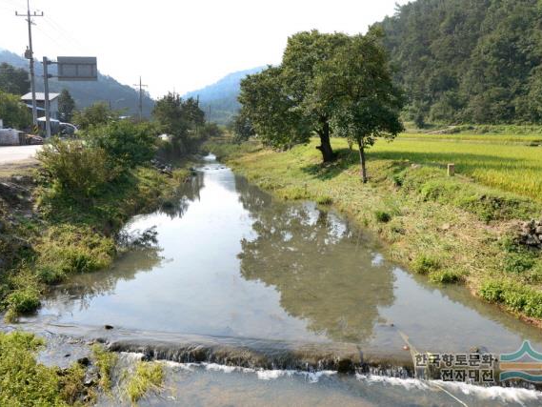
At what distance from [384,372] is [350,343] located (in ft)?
3.66

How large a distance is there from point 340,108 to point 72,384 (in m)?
22.1

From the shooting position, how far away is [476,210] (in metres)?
16.4

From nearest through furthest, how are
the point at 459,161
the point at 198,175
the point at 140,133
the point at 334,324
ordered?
1. the point at 334,324
2. the point at 459,161
3. the point at 140,133
4. the point at 198,175

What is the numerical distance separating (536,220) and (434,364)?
282 inches

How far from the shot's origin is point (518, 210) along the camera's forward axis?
15.1 meters

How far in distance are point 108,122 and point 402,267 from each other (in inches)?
950

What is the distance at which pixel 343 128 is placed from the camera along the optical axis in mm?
26510

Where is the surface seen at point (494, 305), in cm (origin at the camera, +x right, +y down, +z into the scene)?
(617, 281, 1218)

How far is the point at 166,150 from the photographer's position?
53295mm

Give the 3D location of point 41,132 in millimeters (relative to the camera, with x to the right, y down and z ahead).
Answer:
(-27039, -8419, 52124)

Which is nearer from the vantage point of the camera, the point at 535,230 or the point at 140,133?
the point at 535,230

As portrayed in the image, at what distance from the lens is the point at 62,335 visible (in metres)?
10.7

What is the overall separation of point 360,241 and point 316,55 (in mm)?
19107

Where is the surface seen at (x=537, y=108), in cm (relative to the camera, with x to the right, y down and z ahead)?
(4052, -1448, 6714)

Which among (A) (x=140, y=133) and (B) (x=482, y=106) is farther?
(B) (x=482, y=106)

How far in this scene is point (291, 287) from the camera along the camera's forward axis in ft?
46.2

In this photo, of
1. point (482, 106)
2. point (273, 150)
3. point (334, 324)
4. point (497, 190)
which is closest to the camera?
point (334, 324)

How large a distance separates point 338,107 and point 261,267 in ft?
47.9

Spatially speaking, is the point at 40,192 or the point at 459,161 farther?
the point at 459,161

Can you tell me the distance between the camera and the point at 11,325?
1107 centimetres

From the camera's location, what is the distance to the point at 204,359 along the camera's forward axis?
9.85 metres

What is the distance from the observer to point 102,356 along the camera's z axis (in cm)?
963
